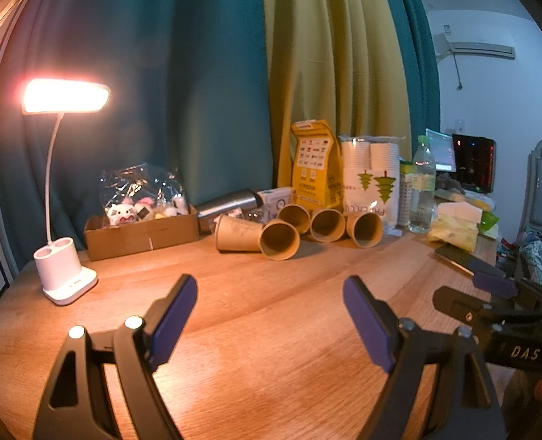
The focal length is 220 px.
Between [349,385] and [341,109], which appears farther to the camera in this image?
[341,109]

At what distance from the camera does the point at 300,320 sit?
9.47 inches

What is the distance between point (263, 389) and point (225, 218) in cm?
30.7

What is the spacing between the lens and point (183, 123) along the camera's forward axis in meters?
0.462

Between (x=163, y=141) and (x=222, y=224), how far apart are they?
11.11 inches

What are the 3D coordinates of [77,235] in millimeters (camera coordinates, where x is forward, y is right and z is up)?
(377, -459, -36)

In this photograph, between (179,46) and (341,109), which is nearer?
(179,46)

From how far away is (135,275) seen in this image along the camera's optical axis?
12.61 inches

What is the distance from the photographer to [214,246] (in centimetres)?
44.6

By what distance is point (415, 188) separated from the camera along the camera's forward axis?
44.0 centimetres

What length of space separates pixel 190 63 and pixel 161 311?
0.544 m

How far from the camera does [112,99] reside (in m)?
0.349

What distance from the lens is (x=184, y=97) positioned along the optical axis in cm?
43.5

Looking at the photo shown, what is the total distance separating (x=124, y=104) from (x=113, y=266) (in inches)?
14.00

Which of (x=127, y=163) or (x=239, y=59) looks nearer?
(x=127, y=163)

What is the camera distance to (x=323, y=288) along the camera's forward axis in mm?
301

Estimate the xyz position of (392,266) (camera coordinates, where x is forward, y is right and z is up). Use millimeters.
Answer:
(339, 212, -80)
